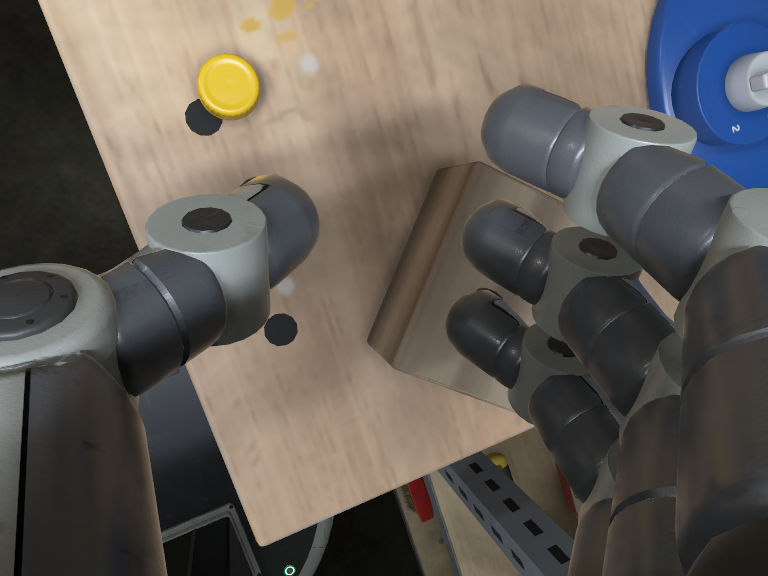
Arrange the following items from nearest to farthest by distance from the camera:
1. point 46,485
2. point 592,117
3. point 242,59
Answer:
point 46,485
point 592,117
point 242,59

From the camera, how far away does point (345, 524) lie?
4.281 ft

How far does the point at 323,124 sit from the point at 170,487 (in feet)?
2.63

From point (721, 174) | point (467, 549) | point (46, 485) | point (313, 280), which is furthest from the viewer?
point (467, 549)

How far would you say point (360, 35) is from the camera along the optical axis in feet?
1.04

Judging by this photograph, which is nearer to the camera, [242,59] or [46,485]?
[46,485]

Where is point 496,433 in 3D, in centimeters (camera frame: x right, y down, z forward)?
(7.1, 9.2, 37.1)

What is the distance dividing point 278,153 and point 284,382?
0.13 m

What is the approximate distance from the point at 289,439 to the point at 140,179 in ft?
0.54

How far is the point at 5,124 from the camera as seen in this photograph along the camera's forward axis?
3.415ft

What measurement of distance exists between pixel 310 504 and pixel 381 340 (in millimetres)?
113

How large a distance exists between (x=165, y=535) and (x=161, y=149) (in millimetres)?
825

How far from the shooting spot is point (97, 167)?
1087 millimetres

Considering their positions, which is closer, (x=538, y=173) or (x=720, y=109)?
(x=538, y=173)

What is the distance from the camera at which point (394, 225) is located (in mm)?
337

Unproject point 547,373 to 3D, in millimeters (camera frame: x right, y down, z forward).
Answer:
(41, 22, 148)

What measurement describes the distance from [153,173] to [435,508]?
63.9 centimetres

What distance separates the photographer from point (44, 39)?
1.04 metres

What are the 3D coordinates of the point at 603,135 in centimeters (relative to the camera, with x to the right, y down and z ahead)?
(4.3, -3.0, 11.4)

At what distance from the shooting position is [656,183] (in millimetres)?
103

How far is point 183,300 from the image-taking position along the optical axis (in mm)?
114

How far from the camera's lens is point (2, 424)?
3.06 inches

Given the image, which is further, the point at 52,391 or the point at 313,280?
the point at 313,280
